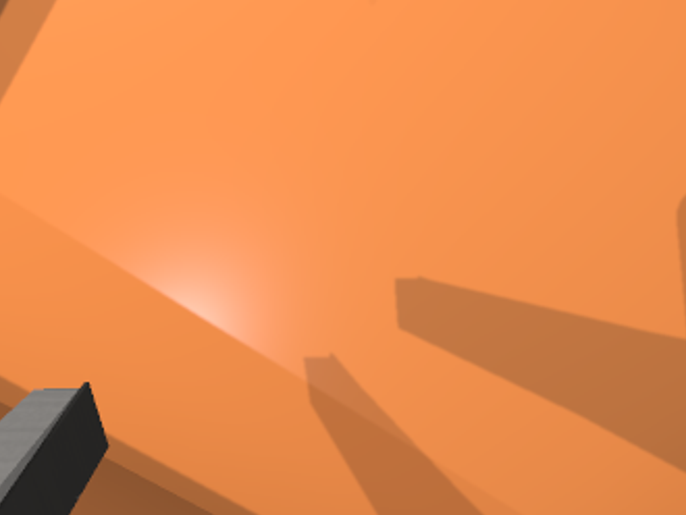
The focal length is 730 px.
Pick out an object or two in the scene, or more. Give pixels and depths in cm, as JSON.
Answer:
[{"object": "bin", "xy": [460, 190], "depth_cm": 15.0}]

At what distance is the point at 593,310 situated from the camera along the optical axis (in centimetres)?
16.0

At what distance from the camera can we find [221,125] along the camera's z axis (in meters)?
0.152

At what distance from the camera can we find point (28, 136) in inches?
6.34

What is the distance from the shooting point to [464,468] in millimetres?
192

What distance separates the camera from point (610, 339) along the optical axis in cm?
16.3

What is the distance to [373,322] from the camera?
17.2 cm

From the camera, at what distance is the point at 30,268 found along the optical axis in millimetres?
179

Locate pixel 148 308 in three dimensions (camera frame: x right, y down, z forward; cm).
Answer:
(-4.4, 1.2, 18.0)

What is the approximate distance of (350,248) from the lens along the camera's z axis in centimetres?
16.2
